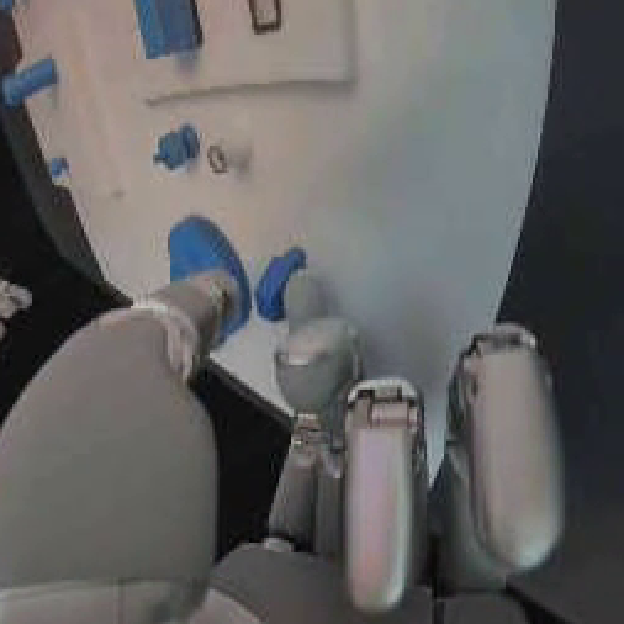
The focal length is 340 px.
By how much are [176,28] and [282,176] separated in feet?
0.209

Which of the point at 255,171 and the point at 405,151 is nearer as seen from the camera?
the point at 405,151

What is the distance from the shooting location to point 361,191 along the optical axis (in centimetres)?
12.0

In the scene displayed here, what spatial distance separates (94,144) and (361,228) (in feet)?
0.678

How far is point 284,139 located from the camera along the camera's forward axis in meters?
0.126

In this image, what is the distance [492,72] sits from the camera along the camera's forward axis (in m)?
0.076

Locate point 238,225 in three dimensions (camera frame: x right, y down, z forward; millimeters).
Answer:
(-38, -37, 170)

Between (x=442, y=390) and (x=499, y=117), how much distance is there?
0.094m

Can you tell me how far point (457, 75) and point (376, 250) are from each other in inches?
2.39

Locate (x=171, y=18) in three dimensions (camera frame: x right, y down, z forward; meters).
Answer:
(-0.047, -0.088, 0.098)

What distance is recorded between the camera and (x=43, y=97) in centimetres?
20.7

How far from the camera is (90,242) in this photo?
1.143ft

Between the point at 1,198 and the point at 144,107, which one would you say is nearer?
the point at 144,107

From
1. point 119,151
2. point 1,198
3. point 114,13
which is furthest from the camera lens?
point 1,198

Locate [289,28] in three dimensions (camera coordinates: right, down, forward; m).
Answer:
(-0.004, -0.073, 0.094)

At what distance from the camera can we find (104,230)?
0.294 metres

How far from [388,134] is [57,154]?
12.02 inches

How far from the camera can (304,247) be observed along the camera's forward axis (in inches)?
5.95

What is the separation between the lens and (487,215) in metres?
0.097

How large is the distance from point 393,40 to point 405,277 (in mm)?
67

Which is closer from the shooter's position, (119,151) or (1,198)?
(119,151)

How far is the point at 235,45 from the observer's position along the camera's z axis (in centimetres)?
10.7

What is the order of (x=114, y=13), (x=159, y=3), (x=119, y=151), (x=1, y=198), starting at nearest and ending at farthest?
(x=159, y=3)
(x=114, y=13)
(x=119, y=151)
(x=1, y=198)
